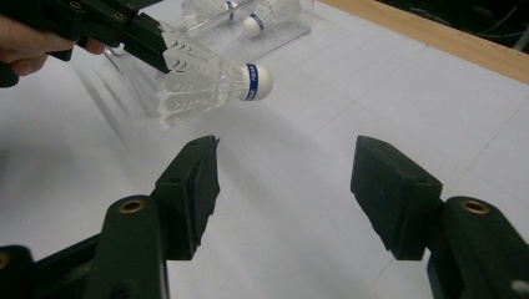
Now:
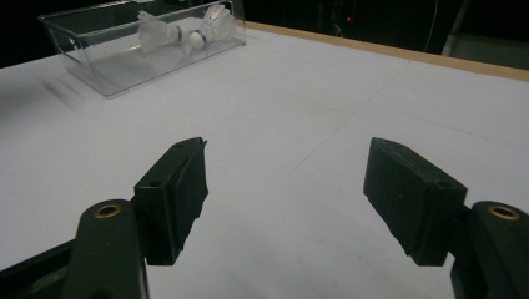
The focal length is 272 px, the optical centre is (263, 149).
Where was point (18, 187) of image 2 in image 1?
hidden
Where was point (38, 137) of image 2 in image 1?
[83, 175]
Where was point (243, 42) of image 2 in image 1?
[308, 30]
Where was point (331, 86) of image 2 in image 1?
[420, 130]
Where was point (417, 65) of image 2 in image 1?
out of view
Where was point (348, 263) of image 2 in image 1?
out of view
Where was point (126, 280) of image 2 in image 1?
on the gripper
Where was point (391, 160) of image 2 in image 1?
on the gripper
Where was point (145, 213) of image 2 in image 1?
on the gripper
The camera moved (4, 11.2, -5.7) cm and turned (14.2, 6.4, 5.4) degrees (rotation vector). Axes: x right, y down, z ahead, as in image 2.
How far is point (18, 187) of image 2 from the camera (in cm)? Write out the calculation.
Match in image 1: hidden, so can't triangulate
Depth by eye: about 21.8 cm
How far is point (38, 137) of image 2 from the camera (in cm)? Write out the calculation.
Match in image 1: (83, 175)
Lens distortion: small
Without the rotation = (83, 175) rotated by (-14.2, -6.4, -5.4) degrees = (28, 274)
Parallax in y = 274 - 137 = 137 px
Pixels from centre = 274 - 149 = 125 px
Depth = (focal length * move down - pixels from centre * move ahead) / parallax = (272 * 11.2 - 125 * (-5.7)) / 137 = (3046.4 - (-712.5)) / 137 = 3758.9 / 137 = 27.4 cm
